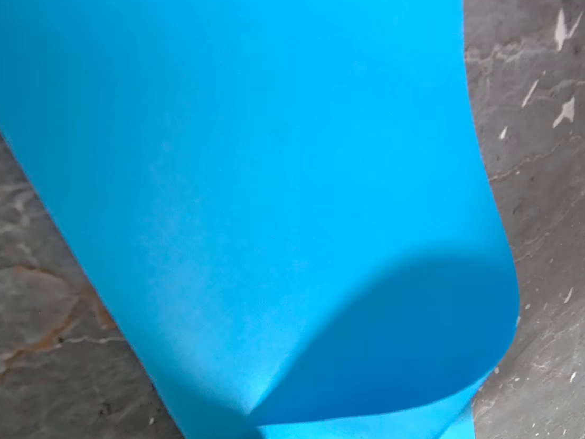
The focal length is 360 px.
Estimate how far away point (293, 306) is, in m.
0.09
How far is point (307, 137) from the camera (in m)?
0.07
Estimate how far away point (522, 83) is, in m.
0.10
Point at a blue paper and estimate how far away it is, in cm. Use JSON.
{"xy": [234, 119], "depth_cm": 6.7}
